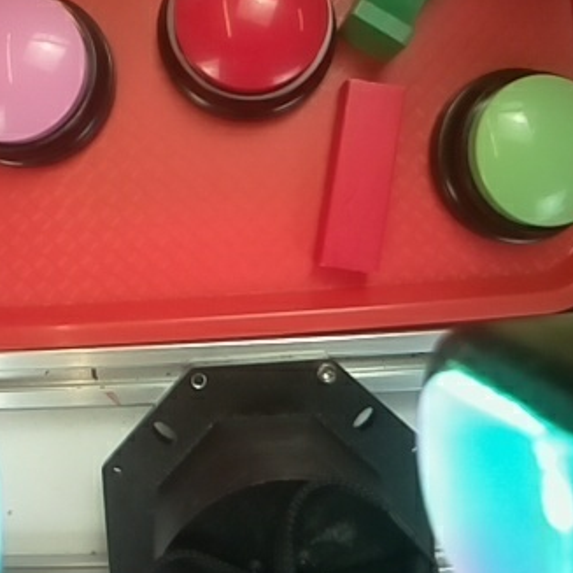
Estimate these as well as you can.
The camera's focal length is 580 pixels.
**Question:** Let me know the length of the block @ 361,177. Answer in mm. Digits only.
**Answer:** 93

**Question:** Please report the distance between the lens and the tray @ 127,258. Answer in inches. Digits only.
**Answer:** 11

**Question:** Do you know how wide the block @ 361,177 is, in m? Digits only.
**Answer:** 0.03

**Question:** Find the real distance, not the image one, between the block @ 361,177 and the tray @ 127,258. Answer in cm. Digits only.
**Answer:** 12

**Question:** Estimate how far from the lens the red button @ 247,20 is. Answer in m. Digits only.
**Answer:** 0.26

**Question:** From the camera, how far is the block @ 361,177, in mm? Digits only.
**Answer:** 280

